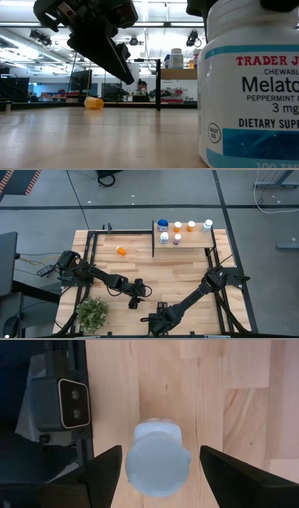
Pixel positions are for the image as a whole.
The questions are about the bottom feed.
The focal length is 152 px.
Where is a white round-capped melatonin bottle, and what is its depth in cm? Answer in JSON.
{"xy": [157, 462], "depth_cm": 8.9}
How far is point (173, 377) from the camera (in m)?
0.165
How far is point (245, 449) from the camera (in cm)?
16.9
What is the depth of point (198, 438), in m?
0.171
